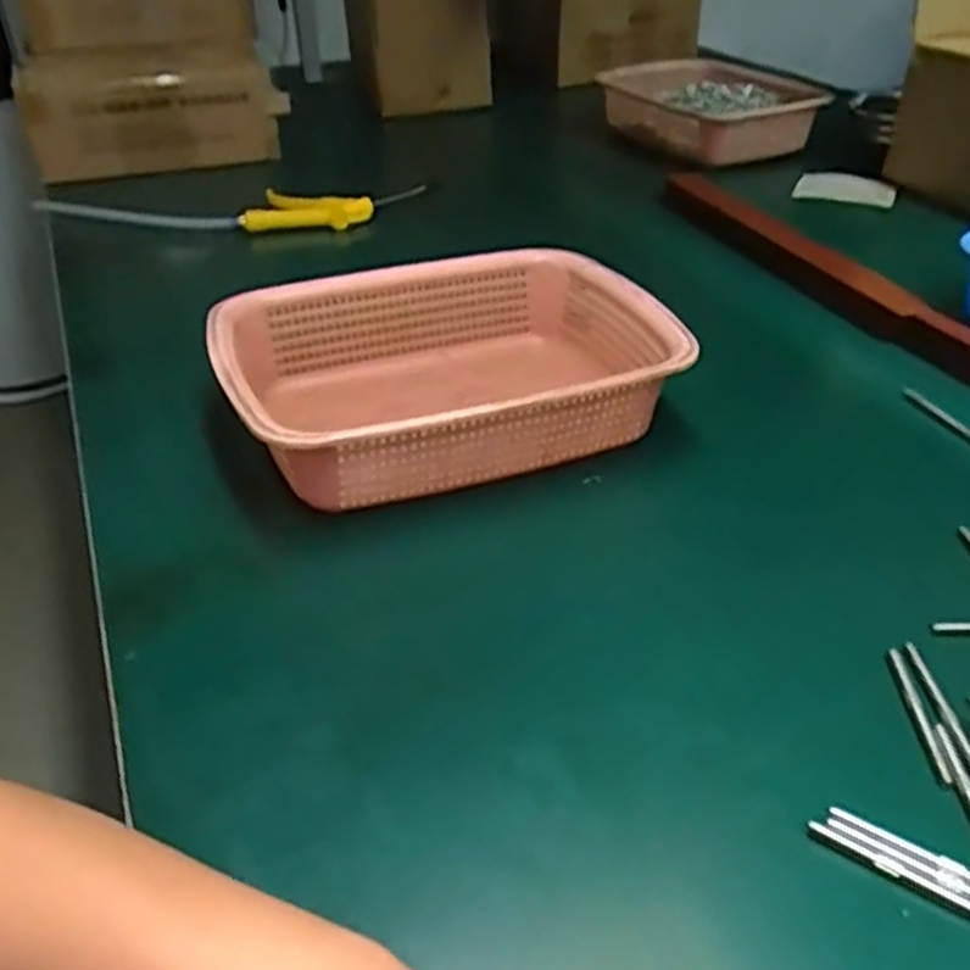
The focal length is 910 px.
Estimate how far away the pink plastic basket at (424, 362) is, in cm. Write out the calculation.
Edge pixels: (233, 411), (694, 334)
Real size ≈ 32.0 cm
Size in the image = √((694 - 233)² + (411 - 334)²) = 467 px
Depth = focal length × real size / size in the image = 910 × 32.0 / 467 = 62.4 cm
